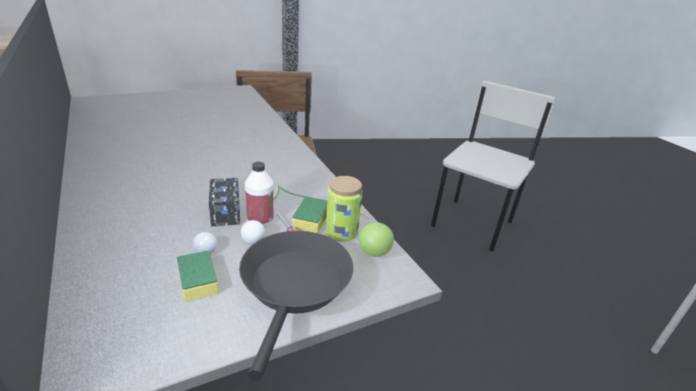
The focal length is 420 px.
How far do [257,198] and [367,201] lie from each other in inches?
74.50

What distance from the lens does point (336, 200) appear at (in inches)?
38.71

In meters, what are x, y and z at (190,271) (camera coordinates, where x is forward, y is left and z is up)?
(0.861, 0.320, -0.156)

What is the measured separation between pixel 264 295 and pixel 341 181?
0.316m

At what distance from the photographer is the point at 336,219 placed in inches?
39.71

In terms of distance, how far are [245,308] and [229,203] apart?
29.5 cm

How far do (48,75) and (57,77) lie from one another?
201 millimetres

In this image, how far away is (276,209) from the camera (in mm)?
1148

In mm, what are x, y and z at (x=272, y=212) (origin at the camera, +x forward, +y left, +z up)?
(1068, 191, -44)

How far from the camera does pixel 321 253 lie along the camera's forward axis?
98.8cm

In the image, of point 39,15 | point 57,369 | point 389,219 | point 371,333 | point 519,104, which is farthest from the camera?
point 389,219

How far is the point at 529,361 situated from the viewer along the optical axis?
72.86 inches

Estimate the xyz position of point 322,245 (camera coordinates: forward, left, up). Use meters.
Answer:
(0.988, 0.059, -0.117)

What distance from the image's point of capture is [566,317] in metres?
2.094

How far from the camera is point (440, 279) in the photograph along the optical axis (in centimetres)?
226.1

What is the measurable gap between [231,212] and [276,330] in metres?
0.405

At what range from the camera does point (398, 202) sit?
2889 millimetres

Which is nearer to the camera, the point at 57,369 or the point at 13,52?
the point at 57,369

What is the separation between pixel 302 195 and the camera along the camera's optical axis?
1.208 metres

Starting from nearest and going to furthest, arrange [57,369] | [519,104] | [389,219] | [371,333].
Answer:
[57,369], [371,333], [519,104], [389,219]

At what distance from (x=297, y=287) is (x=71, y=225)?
1.932 ft

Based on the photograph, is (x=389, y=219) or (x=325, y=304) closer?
(x=325, y=304)
